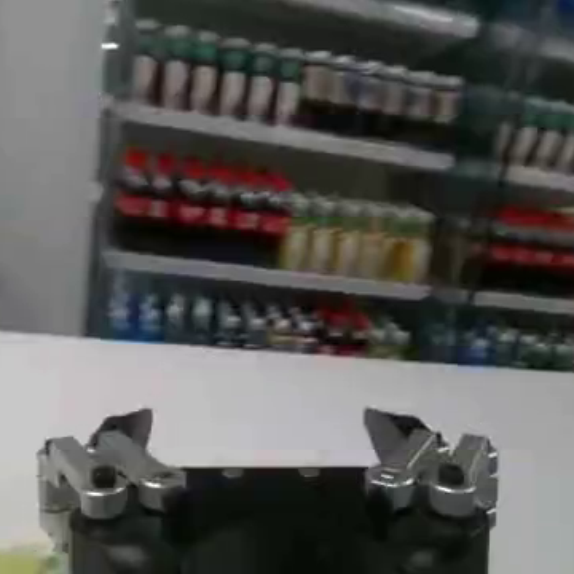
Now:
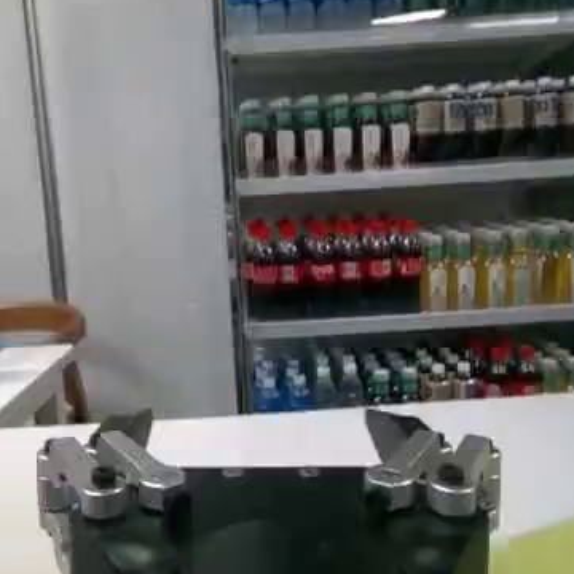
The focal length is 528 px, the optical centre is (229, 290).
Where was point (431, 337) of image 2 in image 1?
[282, 294]
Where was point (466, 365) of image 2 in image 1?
[309, 325]
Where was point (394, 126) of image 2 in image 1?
[283, 84]
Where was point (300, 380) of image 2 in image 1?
[152, 315]
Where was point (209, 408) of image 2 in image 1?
[57, 327]
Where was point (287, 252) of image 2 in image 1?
[161, 187]
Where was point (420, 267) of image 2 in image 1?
[283, 226]
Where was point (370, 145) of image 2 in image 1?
[258, 97]
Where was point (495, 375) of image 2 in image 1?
[332, 337]
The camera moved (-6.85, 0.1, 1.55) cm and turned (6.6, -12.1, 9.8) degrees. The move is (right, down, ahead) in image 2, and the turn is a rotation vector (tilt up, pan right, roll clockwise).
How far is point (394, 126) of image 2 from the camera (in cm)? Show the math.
Same point in image 1: (283, 84)
Lens distortion: small
With the camera's turn undone = (283, 84) rotated by (-6.6, 12.1, -9.8) degrees = (364, 129)
Disparity in x = 364 - 394 = -30 px
Pixels from centre = 364 - 229 = 135 px
Depth = (focal length * move right - pixels from centre * move ahead) / disparity = (528 * (-6.85) - 135 * 1.55) / (-30) = (-3616.8 - 209.25) / (-30) = -3826.05 / (-30) = 127.5 cm
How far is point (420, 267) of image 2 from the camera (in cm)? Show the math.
Same point in image 1: (283, 226)
Lens distortion: small
With the camera's turn undone = (283, 226) rotated by (-6.6, 12.1, -9.8) degrees = (391, 267)
Disparity in x = 391 - 420 = -29 px
Pixels from centre = 391 - 229 = 162 px
Depth = (focal length * move right - pixels from centre * move ahead) / disparity = (528 * (-6.85) - 162 * 1.55) / (-29) = (-3616.8 - 251.1) / (-29) = -3867.9 / (-29) = 133.4 cm
